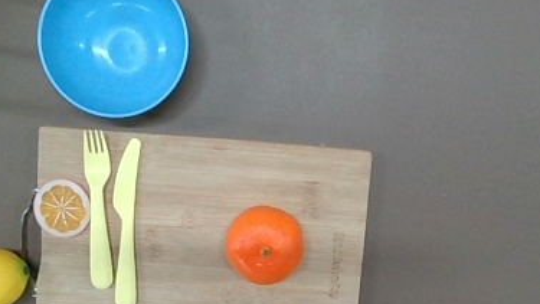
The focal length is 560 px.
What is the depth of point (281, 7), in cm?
54.8
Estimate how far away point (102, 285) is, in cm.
56.1
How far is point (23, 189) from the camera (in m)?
0.563
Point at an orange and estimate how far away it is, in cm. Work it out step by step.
Location: (264, 245)
Endpoints: (264, 206), (264, 284)
Apparent size = 284 - 206 = 78 px
Physical size ~ 7.2 cm
Distance = focal length * physical size / apparent size = 560 * 7.2 / 78 = 51.7 cm
